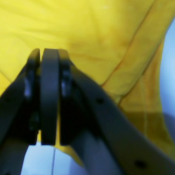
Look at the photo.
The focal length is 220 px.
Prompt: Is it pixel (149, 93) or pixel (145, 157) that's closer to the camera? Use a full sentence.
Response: When pixel (149, 93) and pixel (145, 157) are compared by distance to the camera, the closer is pixel (145, 157).

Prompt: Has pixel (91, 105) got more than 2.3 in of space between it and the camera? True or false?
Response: true

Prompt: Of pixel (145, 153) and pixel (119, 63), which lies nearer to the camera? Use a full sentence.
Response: Between pixel (145, 153) and pixel (119, 63), the one that comes first in depth is pixel (145, 153).

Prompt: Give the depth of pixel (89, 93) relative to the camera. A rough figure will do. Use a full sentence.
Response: The scene depth at pixel (89, 93) is 3 in.

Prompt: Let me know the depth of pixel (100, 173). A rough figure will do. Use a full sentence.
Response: Relative to the camera, pixel (100, 173) sits at a depth of 3 in.

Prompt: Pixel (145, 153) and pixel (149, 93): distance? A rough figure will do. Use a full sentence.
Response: Between pixel (145, 153) and pixel (149, 93), the distance is 5 in.

